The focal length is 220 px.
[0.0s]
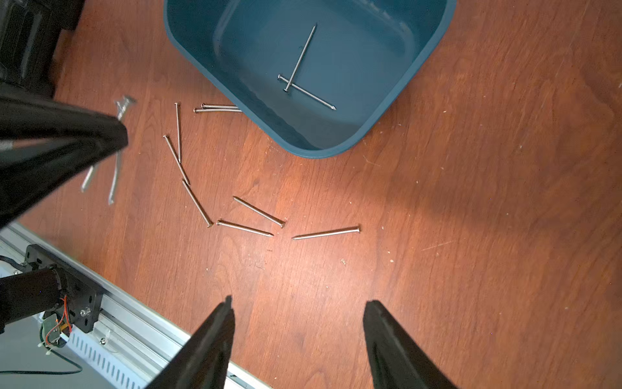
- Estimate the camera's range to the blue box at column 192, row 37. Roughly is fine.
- ~23 cm.
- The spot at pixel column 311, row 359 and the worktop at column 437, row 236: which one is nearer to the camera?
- The worktop at column 437, row 236.
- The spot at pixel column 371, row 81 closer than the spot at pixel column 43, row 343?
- Yep.
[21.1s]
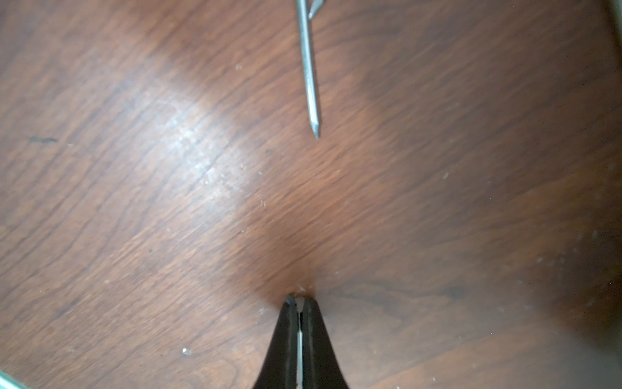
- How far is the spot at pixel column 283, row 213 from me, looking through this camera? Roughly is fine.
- ~8 cm.
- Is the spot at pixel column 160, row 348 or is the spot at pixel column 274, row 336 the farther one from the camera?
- The spot at pixel column 160, row 348.
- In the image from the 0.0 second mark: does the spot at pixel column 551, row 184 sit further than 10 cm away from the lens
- Yep.
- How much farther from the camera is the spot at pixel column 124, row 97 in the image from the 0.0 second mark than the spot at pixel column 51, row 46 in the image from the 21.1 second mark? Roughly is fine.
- 26 cm.
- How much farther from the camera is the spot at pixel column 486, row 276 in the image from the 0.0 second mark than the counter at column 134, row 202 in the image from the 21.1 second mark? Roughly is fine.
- 11 cm.
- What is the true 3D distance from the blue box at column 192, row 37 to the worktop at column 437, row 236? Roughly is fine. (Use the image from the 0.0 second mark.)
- ~31 cm.
